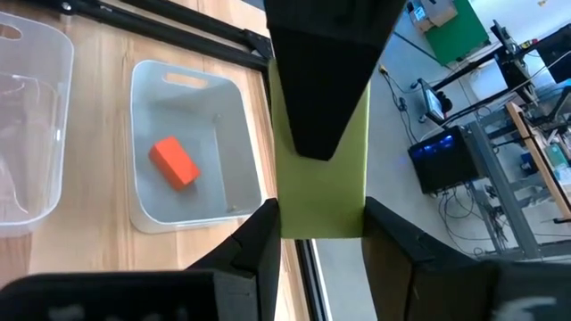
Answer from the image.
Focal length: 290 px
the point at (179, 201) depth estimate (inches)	15.4
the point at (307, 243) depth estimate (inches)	18.4
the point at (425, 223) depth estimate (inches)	100.6
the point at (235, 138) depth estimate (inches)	17.5
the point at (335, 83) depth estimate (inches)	2.7
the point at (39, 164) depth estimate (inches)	12.1
